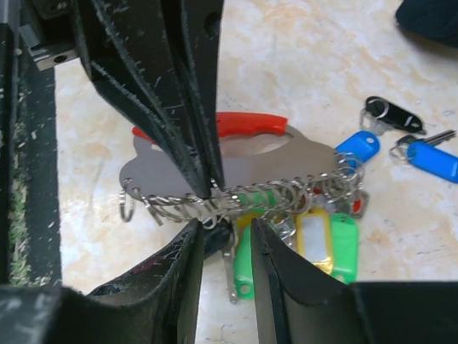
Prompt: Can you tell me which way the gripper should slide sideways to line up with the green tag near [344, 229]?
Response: Right.

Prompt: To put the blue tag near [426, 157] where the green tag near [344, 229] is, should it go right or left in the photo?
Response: Left.

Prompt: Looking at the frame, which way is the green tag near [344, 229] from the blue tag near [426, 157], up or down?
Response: Down.

